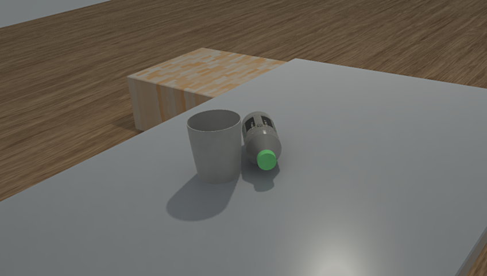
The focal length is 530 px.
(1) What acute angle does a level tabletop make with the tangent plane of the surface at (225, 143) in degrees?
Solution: 86°
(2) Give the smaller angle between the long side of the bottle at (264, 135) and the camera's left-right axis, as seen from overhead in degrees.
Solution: 85°
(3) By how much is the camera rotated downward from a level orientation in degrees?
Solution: 26°
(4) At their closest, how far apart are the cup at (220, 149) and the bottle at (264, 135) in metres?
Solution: 0.01 metres
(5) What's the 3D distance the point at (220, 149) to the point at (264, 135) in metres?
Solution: 0.09 metres
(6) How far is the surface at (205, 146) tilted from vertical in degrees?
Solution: 4°
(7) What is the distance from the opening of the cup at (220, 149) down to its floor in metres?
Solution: 0.09 metres
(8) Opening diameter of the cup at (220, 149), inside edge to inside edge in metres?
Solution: 0.08 metres
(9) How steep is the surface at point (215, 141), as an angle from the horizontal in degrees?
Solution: 86°
